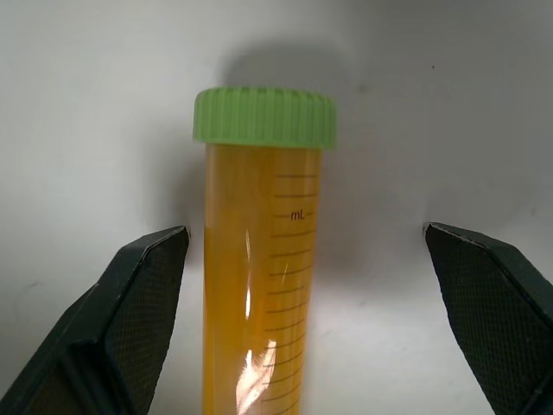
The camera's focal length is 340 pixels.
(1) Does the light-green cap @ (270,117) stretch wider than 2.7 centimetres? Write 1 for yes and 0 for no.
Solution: 0
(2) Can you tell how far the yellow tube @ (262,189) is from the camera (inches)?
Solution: 3.1 inches
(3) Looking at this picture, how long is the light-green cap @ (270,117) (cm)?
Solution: 3.2 centimetres
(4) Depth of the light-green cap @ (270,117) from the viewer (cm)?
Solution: 7.2 centimetres
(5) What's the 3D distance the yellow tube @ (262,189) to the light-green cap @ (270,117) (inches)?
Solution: 0.6 inches
